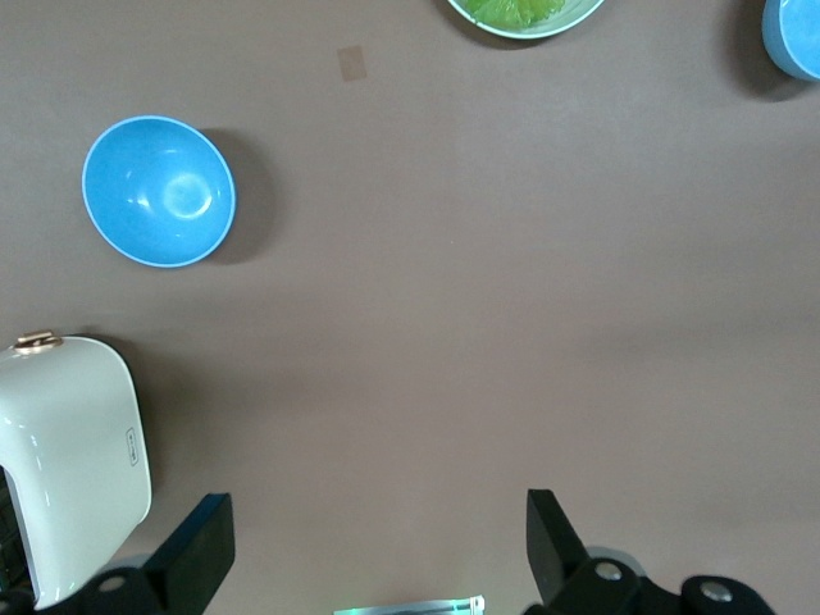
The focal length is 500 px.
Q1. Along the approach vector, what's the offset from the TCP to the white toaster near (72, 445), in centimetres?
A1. 26.7

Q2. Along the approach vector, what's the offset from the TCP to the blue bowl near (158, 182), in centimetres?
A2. 33.5

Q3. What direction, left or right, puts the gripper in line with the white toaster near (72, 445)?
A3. left

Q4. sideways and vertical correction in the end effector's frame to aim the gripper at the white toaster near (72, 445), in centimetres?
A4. 29.4 to the left and 7.9 down

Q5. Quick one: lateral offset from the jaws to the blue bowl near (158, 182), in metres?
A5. 0.242 to the left

